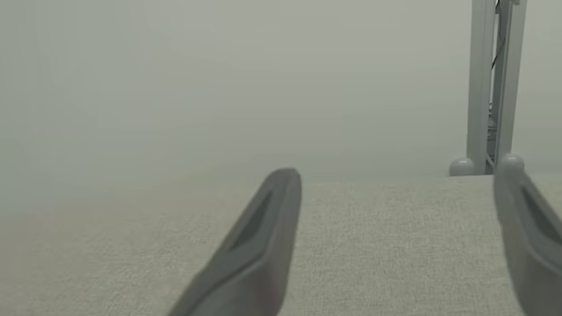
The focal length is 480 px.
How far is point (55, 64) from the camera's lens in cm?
76.3

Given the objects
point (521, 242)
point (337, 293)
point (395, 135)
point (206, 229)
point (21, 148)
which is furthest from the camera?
point (21, 148)

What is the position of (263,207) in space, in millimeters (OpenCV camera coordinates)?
(-3, 9, 94)

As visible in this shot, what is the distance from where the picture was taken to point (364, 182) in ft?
1.45

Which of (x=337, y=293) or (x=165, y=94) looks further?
(x=165, y=94)

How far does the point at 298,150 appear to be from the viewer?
2.438 ft

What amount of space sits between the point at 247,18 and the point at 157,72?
0.16m

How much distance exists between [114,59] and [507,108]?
558 millimetres

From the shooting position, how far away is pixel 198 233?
15.70 inches

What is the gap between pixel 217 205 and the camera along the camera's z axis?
0.44 m

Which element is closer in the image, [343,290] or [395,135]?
[343,290]

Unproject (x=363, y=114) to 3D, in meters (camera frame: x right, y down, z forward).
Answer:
(0.118, -0.063, 0.694)

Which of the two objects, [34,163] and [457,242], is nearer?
[457,242]

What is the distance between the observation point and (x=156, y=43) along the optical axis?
715 mm

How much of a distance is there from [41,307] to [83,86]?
480 mm

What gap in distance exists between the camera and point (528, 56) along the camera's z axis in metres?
0.61

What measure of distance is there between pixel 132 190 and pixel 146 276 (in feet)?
0.53

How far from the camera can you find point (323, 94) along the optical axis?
692 millimetres

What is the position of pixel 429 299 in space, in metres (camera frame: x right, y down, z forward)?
(0.087, 0.085, 0.278)

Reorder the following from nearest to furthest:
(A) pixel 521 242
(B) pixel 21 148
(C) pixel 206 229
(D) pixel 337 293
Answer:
1. (A) pixel 521 242
2. (D) pixel 337 293
3. (C) pixel 206 229
4. (B) pixel 21 148

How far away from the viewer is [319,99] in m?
0.70

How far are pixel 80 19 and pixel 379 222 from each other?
0.54 meters

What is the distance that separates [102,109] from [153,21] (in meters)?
0.16
